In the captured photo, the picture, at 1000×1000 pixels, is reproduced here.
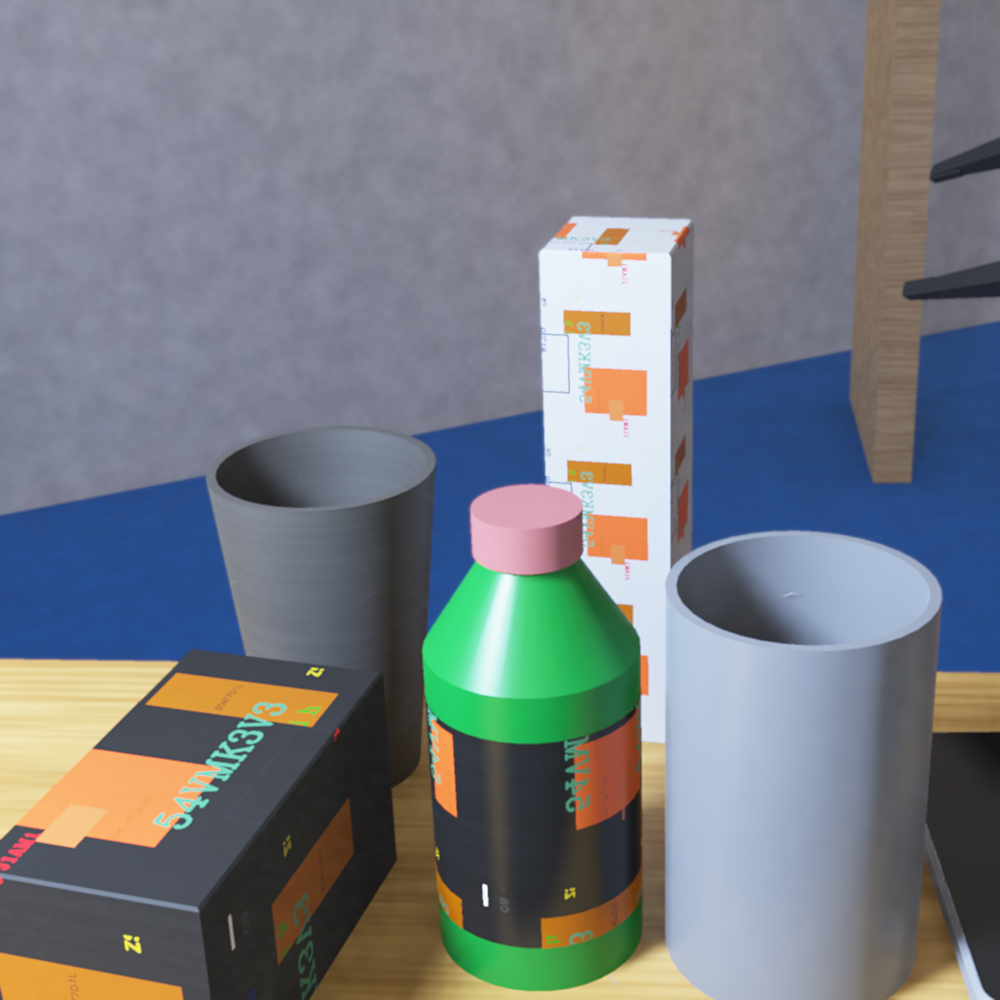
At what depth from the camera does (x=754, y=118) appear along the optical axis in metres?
3.394

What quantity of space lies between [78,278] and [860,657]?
8.796 ft

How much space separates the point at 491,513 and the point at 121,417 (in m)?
2.699

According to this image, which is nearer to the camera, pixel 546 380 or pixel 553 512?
pixel 553 512

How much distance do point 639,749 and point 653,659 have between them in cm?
11.4

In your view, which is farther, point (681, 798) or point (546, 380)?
point (546, 380)

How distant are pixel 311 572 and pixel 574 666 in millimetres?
117

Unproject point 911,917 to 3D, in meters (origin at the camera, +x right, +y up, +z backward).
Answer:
(0.114, -0.115, -0.465)

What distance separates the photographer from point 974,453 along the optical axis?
311.2cm

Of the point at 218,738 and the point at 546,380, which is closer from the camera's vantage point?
the point at 218,738

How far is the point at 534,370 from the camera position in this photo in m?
3.380

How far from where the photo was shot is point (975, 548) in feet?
8.971

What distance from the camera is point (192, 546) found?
9.384ft

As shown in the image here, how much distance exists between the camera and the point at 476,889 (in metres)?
0.467

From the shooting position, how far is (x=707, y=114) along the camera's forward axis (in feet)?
10.976

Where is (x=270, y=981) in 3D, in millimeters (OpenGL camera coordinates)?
(-61, -128, -446)

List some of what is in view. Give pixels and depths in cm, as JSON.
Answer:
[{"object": "mug", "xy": [797, 764], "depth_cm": 42.8}, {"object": "cup", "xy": [334, 558], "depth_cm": 52.3}]

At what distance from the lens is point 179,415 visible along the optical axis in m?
3.097
